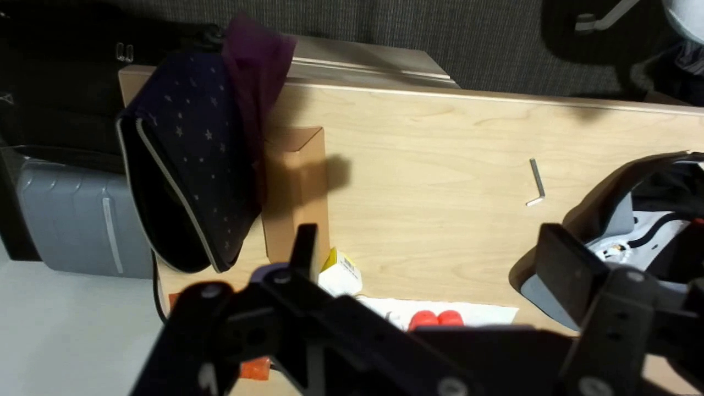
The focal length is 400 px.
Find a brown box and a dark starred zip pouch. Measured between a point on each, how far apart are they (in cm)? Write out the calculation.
Brown box: at (294, 146), depth ≈ 36.9 cm
Dark starred zip pouch: at (189, 169), depth ≈ 30.4 cm
Difference across the image ≈ 7.4 cm
Depth difference = 36.9 - 30.4 = 6.5 cm
Straight-line distance = √(difference across the image² + depth difference²) = √(7.4² + 6.5²) = 9.8 cm
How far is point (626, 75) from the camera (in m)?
1.180
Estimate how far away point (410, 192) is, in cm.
45.5
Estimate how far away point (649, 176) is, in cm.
46.0
